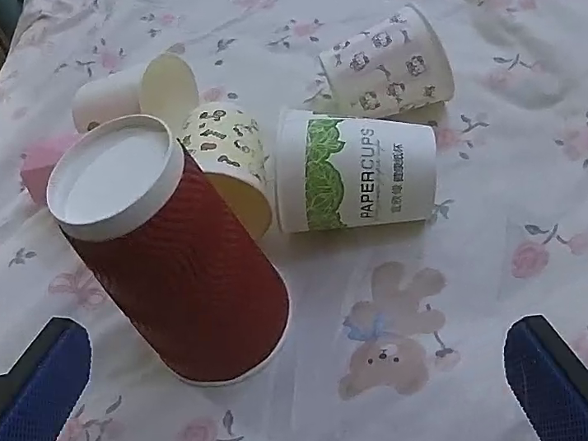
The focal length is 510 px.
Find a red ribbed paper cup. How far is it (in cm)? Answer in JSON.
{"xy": [132, 199], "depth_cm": 17.4}
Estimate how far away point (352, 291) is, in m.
0.266
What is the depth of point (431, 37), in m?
0.291
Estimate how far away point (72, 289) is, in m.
0.307
